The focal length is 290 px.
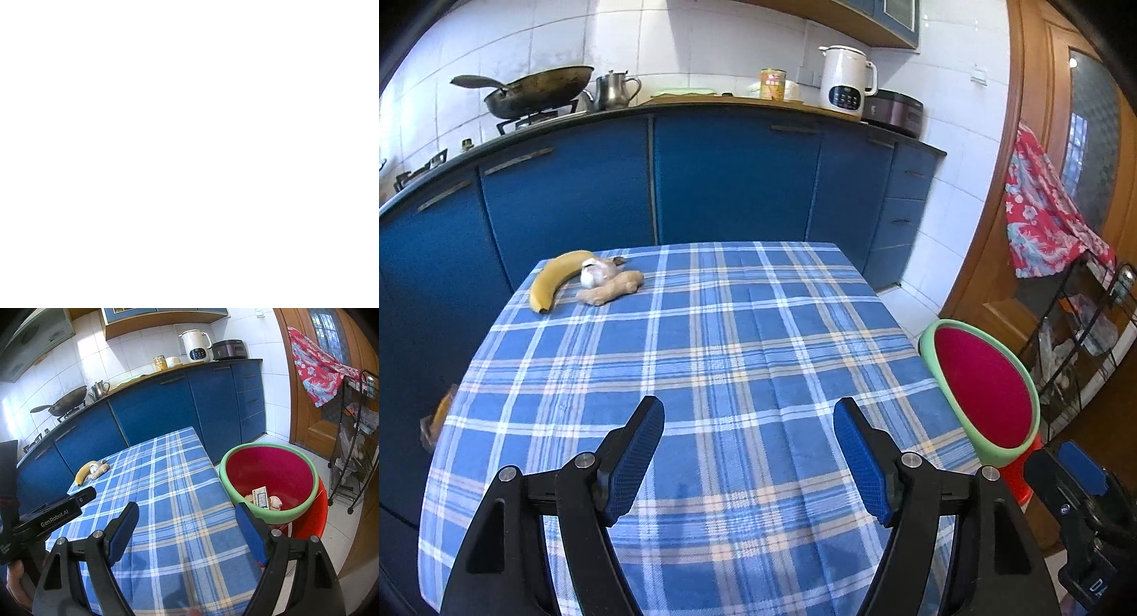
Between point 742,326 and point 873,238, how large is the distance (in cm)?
98.6

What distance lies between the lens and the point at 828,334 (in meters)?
0.322

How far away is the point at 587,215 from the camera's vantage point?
52.4cm

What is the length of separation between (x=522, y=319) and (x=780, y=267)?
14.92 inches

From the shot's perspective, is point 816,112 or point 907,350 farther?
point 816,112

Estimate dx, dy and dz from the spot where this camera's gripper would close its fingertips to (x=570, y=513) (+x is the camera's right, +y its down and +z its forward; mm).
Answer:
(-43, 11, -82)

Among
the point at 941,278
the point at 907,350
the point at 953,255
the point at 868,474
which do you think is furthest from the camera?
the point at 941,278

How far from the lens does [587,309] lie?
0.329 metres

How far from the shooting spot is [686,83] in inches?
31.52

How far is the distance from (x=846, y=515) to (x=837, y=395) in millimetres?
114

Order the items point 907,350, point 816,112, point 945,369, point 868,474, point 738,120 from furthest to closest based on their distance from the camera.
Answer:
point 816,112
point 738,120
point 945,369
point 907,350
point 868,474

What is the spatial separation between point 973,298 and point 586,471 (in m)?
1.513

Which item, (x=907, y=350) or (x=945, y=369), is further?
(x=945, y=369)

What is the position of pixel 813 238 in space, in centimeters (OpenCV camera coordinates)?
(20.7, -28.0, 92.1)

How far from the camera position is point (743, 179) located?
66.6cm

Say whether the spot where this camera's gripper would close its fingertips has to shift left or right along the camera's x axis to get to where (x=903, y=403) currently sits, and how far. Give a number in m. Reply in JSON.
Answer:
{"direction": "right", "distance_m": 0.150}

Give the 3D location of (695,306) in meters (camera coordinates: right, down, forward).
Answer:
(-0.067, -0.021, 0.347)

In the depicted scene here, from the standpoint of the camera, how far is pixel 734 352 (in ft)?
0.965

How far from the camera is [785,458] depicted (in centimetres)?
21.1

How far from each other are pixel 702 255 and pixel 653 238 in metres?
0.275

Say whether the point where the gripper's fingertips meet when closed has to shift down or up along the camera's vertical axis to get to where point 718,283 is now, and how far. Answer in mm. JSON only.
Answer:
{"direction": "up", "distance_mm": 86}

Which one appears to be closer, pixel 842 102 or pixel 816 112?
pixel 816 112

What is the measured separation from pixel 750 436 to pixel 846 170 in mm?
871

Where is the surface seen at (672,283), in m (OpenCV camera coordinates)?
(-0.107, -0.054, 0.379)

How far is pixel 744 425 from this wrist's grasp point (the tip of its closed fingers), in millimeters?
112

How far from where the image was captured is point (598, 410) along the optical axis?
228 mm

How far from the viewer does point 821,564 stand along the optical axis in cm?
14.4
